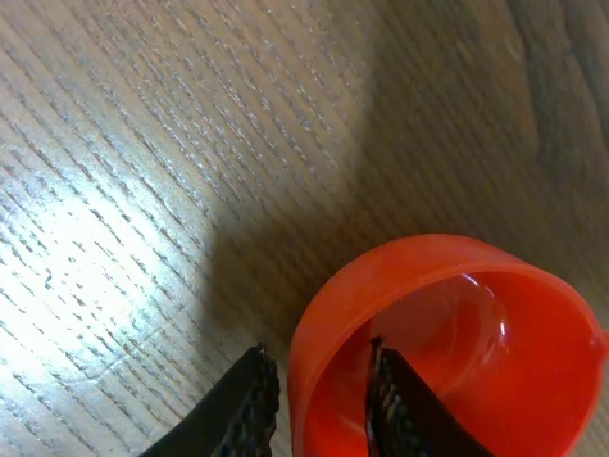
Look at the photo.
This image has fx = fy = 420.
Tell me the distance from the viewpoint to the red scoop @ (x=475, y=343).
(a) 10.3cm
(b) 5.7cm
a
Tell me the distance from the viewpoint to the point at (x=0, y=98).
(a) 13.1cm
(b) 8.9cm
b
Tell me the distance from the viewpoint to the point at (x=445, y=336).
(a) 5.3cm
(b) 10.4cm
b
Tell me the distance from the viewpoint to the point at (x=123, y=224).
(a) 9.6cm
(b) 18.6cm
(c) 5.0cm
a
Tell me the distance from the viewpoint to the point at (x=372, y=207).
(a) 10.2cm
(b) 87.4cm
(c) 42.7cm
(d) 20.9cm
a
